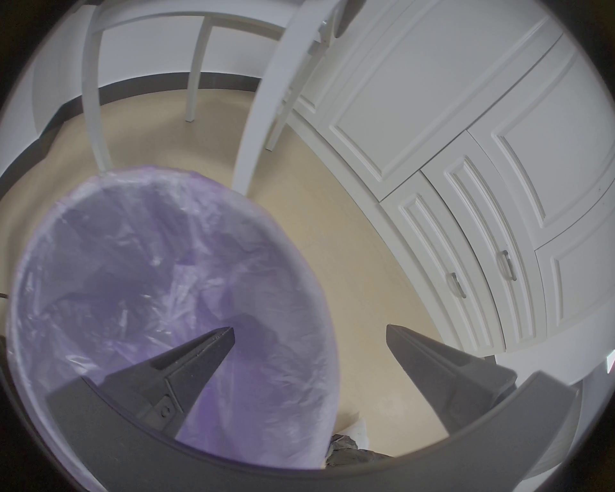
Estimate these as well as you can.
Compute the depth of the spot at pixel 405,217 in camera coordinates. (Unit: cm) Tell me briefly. Looking through the camera, the spot at pixel 405,217 is about 51.0 centimetres away.
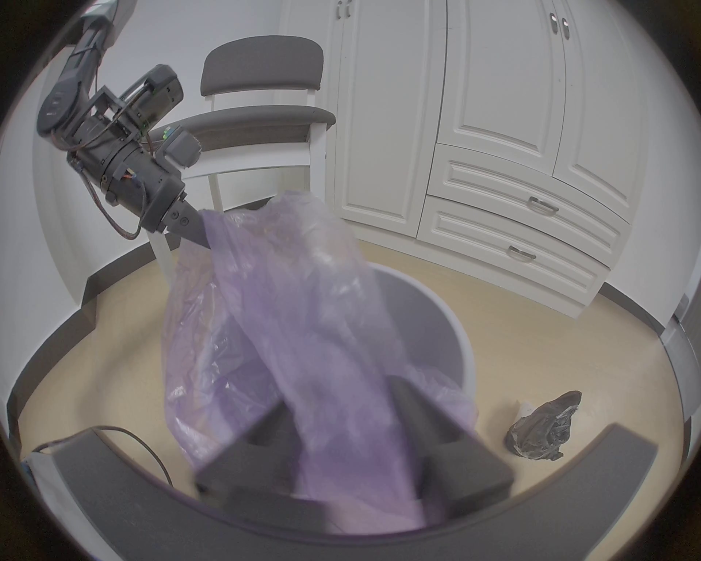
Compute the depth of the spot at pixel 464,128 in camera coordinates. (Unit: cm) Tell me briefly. Looking through the camera, the spot at pixel 464,128 is about 44.0 centimetres away.
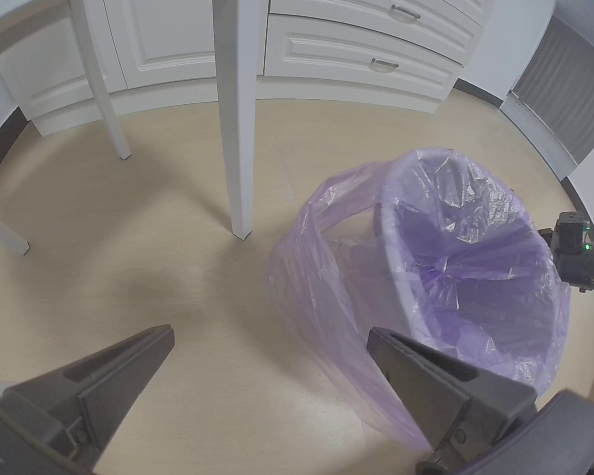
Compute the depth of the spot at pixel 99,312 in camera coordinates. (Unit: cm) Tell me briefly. Looking through the camera, the spot at pixel 99,312 is about 25.0 centimetres away.
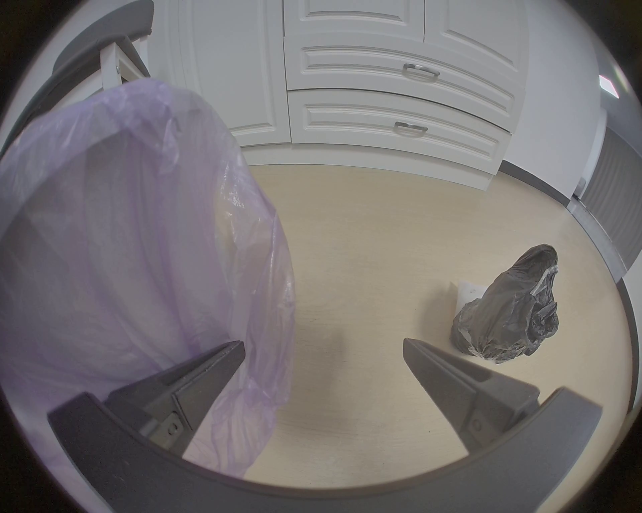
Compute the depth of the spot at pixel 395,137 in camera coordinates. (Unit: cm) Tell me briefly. Looking through the camera, the spot at pixel 395,137 is about 47.5 centimetres away.
